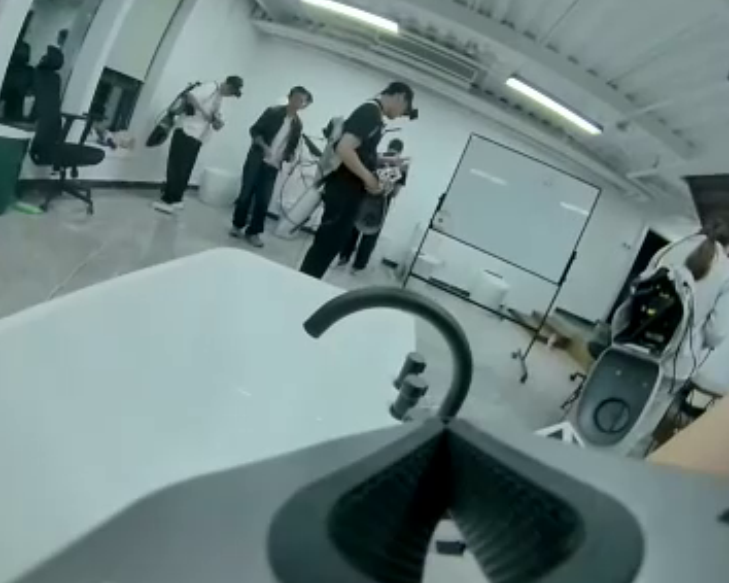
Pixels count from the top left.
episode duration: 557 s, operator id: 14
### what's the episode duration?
The episode duration is 557 s.

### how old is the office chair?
can't tell from a photo

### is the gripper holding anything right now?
no, nothing

### If you measured from the camera, would the faucet at [458, 351] or point [268, 270] be closer?
The faucet at [458, 351]

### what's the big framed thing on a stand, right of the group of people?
It's a whiteboard on a wheeled stand.

